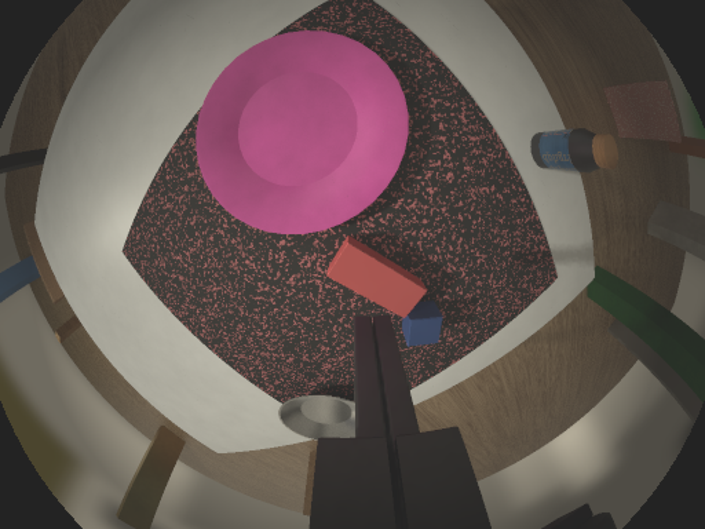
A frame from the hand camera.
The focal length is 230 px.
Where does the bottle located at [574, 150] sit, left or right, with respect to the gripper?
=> right
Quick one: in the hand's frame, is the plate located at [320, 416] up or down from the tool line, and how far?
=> 252 mm down
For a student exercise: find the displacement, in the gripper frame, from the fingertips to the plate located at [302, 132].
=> 54 mm left, 124 mm up and 96 mm forward
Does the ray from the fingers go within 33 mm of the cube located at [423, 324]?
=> no
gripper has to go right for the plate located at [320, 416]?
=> no
